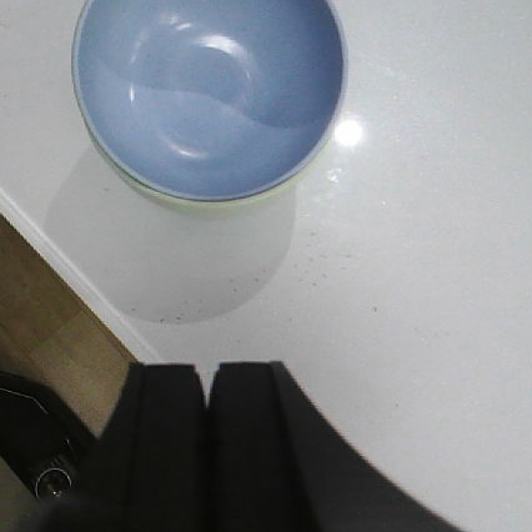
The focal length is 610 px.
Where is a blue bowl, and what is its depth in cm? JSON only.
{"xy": [209, 59], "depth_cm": 35.7}
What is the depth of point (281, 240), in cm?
35.1
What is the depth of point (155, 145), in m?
0.34
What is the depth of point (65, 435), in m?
0.94
